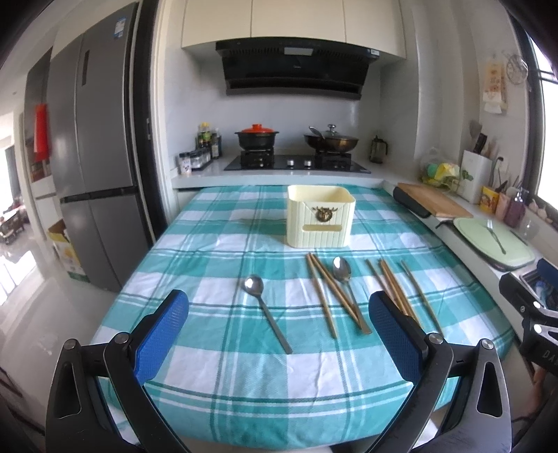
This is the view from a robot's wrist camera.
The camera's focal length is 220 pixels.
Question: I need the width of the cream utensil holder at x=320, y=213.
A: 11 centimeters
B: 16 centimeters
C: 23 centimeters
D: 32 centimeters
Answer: B: 16 centimeters

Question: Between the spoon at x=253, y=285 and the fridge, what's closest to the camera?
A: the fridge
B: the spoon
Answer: B: the spoon

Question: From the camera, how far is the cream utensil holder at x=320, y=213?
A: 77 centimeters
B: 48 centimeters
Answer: B: 48 centimeters

